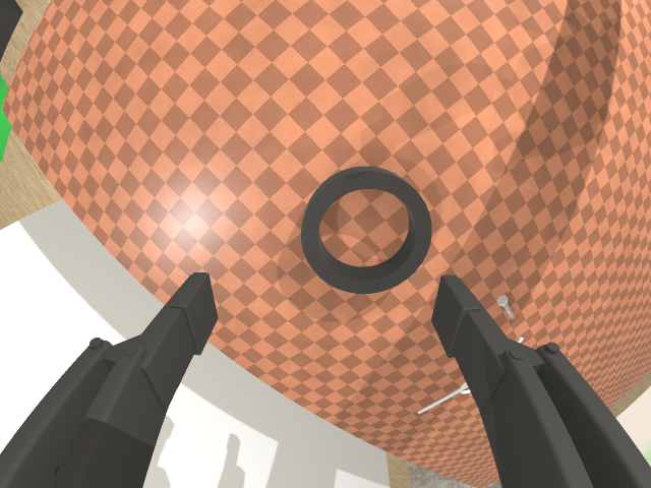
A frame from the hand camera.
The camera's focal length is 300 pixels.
Tell me the distance from the viewpoint to the spot at (309, 142).
roughly 8.7 inches
Pick the nearer of the spot at (306, 167) and the bolt at (504, 302).
the spot at (306, 167)
The spot at (144, 166) is less than 6.1 inches from camera, true? Return a boolean.
false
What's the depth of the spot at (117, 251) in this frame?
roughly 10.3 inches
From this vantage point, how far off is the spot at (230, 271)?
roughly 10.5 inches
What distance is the spot at (50, 304) from the camera at?
roughly 14.8 inches
distance from the bolt at (504, 302) to the spot at (230, 271)?
roughly 10.8 inches
So is the spot at (434, 33) further from the camera than 4 inches, would you say? Return a boolean.
true
